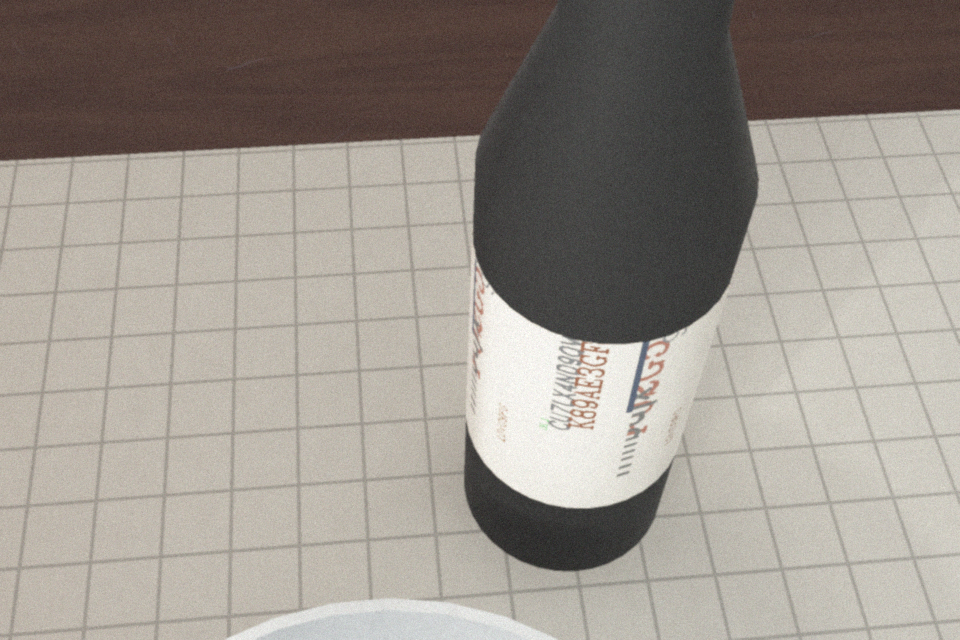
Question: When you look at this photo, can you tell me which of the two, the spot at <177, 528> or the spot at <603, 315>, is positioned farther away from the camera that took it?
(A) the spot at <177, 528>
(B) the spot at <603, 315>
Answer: A

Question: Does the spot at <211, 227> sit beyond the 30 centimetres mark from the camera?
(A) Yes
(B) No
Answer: A

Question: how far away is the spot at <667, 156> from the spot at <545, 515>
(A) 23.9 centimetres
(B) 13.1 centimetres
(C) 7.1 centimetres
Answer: B

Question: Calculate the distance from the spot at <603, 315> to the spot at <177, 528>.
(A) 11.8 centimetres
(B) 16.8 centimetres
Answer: B

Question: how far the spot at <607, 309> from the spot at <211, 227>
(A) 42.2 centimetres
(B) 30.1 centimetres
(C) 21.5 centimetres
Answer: C

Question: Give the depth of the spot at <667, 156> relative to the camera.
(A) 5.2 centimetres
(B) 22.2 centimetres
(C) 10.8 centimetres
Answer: B

